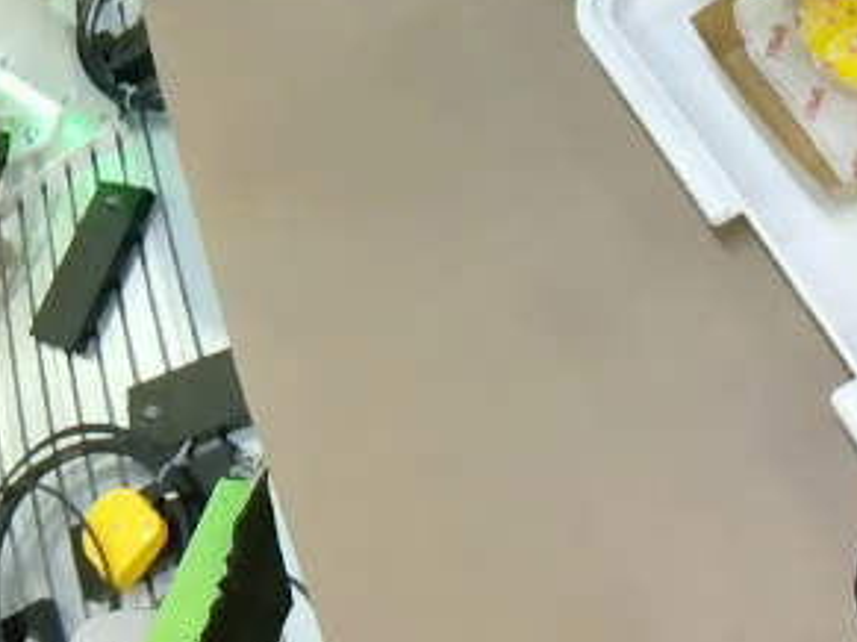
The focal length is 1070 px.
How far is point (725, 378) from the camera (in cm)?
46.8
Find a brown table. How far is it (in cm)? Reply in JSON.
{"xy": [455, 201], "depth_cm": 56.8}
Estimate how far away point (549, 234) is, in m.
0.54
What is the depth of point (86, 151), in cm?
91.7
